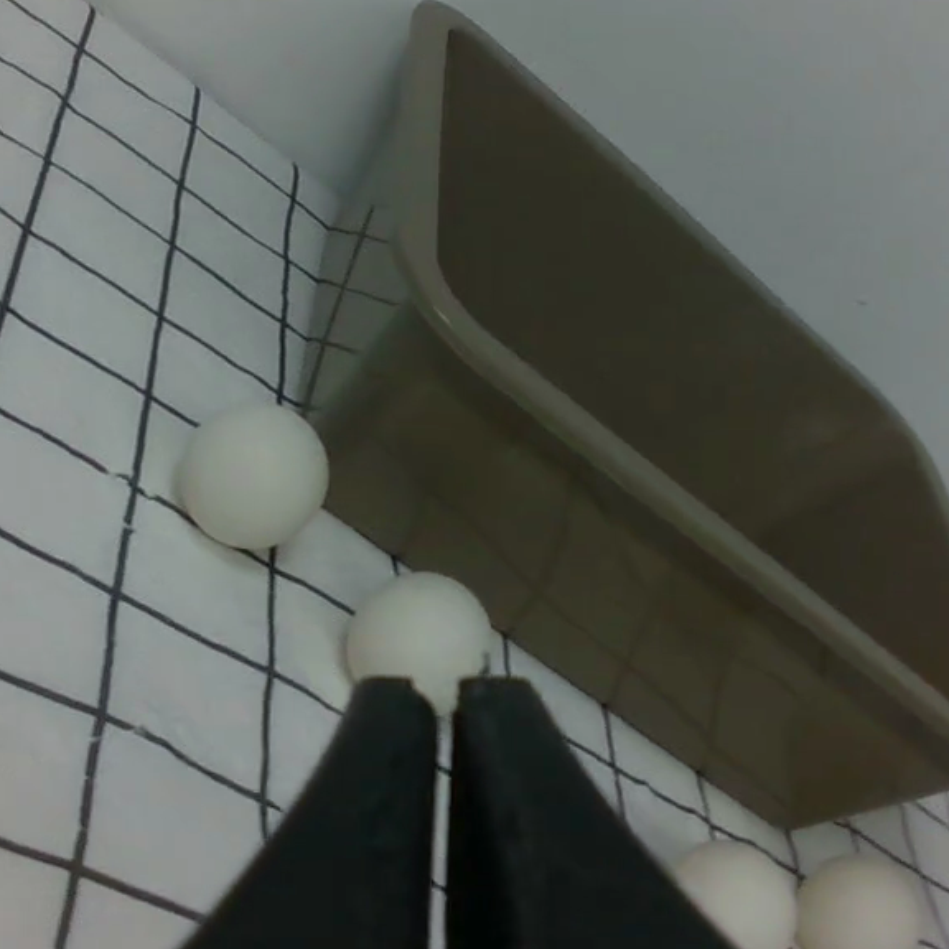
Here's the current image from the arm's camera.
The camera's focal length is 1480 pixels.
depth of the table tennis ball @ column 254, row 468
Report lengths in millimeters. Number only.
398
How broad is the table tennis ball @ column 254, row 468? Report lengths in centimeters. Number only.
4.0
